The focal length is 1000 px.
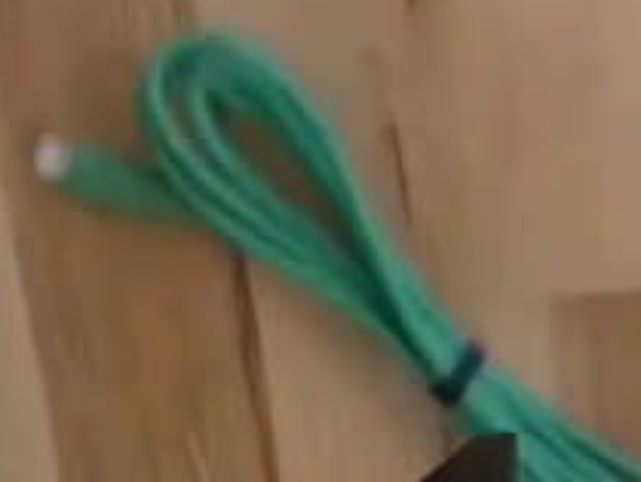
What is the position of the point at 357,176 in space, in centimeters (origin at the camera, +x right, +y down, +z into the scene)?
(0.8, -1.2, 19.2)

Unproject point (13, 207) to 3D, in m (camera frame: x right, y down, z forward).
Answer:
(-0.056, -0.006, 0.208)

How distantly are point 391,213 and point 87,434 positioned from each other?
0.076m

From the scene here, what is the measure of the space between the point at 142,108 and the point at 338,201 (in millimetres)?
40

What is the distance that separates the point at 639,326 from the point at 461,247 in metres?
0.038

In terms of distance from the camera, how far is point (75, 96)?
202 millimetres

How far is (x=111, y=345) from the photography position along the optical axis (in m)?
0.208

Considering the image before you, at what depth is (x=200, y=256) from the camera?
0.201 m

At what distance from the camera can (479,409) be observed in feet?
0.624

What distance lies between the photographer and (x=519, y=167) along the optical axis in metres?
0.185

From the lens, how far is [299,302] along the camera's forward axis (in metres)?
0.199

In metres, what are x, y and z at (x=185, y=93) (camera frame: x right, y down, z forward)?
(-0.023, -0.027, 0.197)

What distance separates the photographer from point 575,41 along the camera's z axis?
0.180m

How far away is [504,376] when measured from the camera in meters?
0.190

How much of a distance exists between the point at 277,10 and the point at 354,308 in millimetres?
56

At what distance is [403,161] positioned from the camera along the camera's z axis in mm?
190
